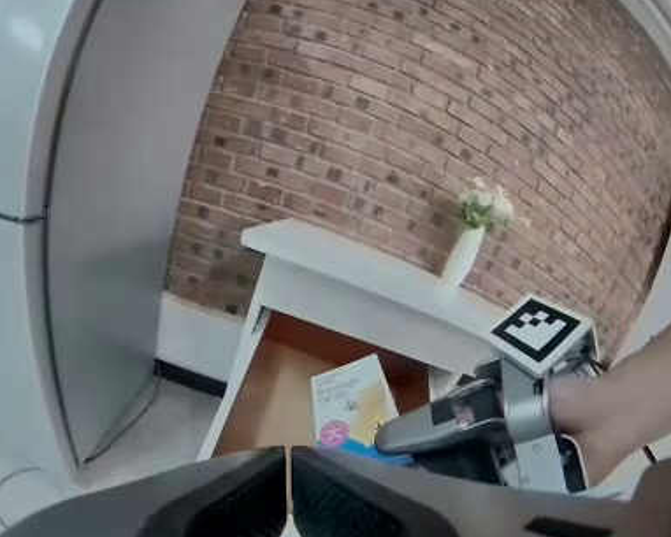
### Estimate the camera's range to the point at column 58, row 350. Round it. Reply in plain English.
From the viewpoint of this photo, the point at column 58, row 350 is 12 in away.

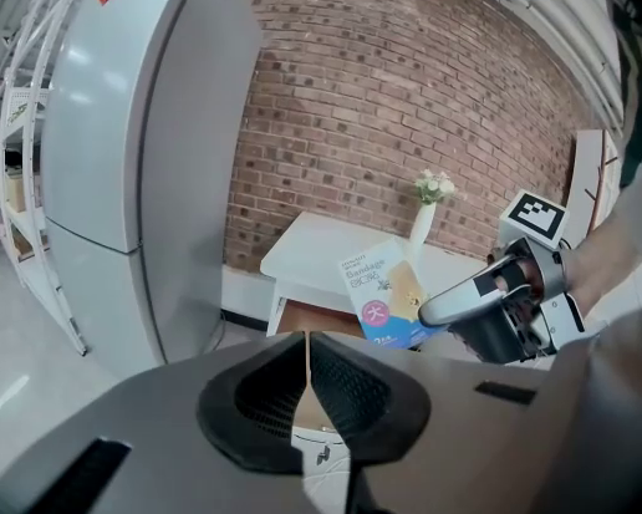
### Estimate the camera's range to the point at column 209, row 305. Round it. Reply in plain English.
From the viewpoint of this photo, the point at column 209, row 305 is 33 in away.

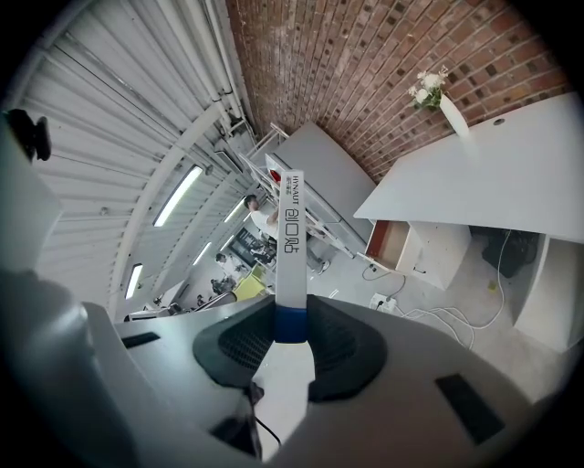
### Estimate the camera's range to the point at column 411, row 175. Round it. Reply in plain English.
From the viewpoint of this photo, the point at column 411, row 175 is 22 in away.

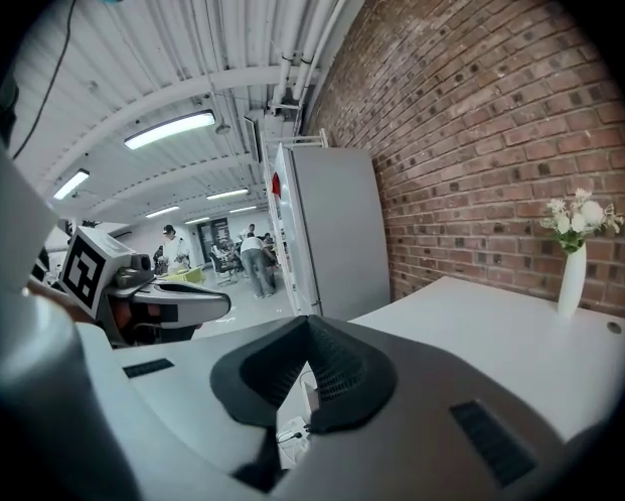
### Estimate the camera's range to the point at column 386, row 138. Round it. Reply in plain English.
From the viewpoint of this photo, the point at column 386, row 138 is 29 in away.

